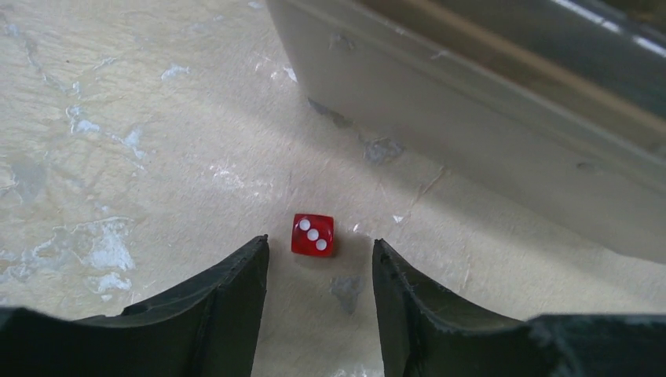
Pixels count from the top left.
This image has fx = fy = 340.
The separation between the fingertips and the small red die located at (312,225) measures 0.5 in.
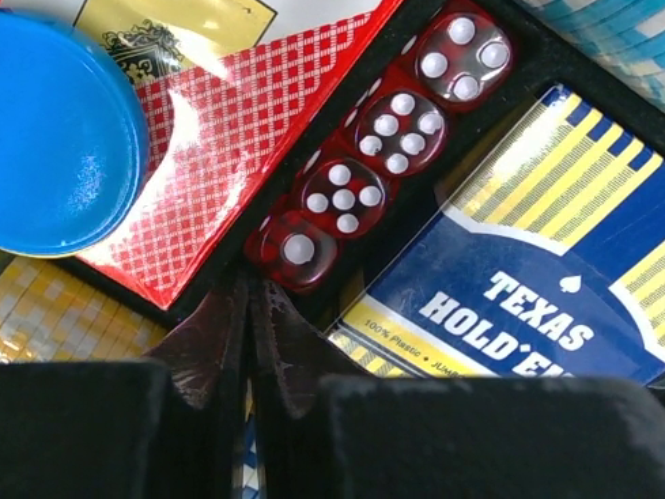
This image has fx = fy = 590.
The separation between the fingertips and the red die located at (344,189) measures 1.7 in.
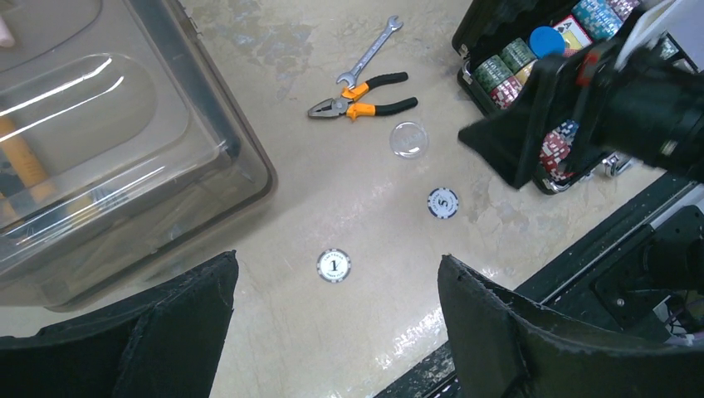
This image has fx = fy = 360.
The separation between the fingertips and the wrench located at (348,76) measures 14.7 in.
